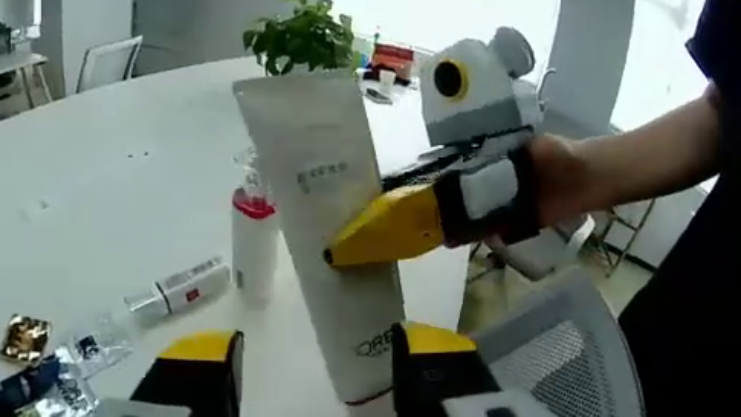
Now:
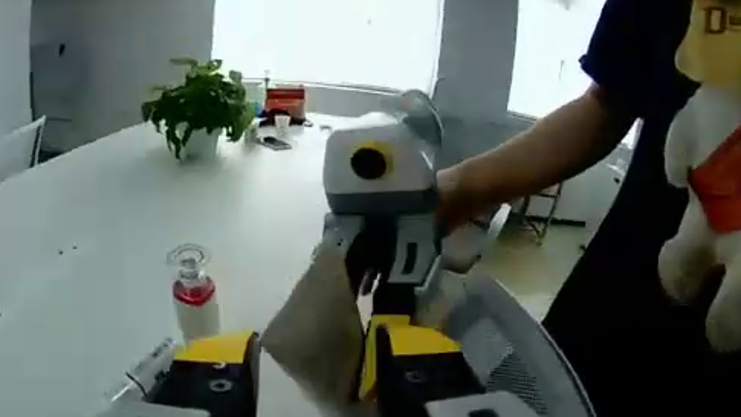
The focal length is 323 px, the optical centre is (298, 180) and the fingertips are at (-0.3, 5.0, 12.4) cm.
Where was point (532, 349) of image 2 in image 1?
[603, 350]
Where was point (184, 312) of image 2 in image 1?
[240, 224]
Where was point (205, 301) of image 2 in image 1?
[266, 215]
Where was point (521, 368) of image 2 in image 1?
[587, 369]
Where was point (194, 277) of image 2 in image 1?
[259, 187]
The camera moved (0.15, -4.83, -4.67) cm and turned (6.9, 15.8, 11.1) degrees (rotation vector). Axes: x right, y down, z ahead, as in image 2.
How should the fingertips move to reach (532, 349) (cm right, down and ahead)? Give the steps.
In image 1: (603, 350)
Lens distortion: too large to triangulate
Estimated depth ≈ 21.1 cm
Right of the camera ≈ 21.9 cm
Down from the camera ≈ 15.8 cm
From the fingertips = (right, down, depth) - fingertips = (21.9, 15.8, 21.1) - (-0.3, 5.0, 12.4) = (22.2, 10.8, 8.7) cm
Between the fingers? no
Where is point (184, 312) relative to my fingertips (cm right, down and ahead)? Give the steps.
In image 1: (240, 224)
Lens distortion: too large to triangulate
Estimated depth ≈ 30.1 cm
Right of the camera ≈ -11.9 cm
Down from the camera ≈ 13.7 cm
From the fingertips = (right, down, depth) - fingertips = (-11.9, 13.7, 30.1) - (-0.3, 5.0, 12.4) = (-11.6, 8.7, 17.7) cm
Between the fingers? no
